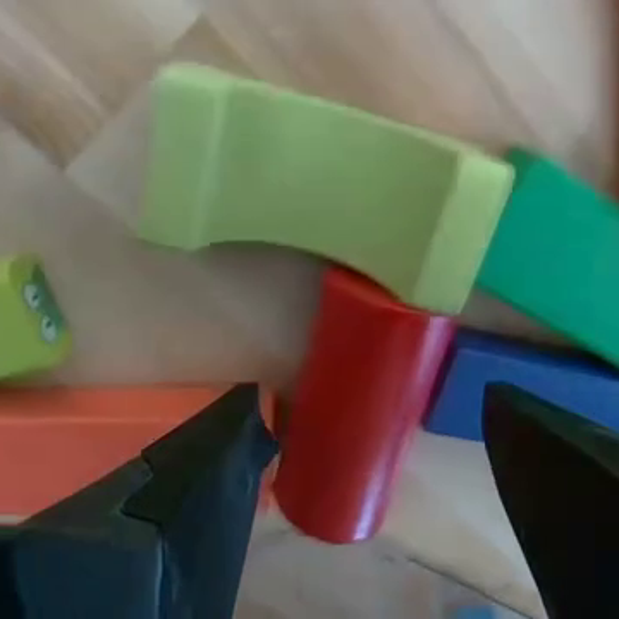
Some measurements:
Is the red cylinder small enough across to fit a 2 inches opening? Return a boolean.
True
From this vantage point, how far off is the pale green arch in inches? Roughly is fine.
4 inches.
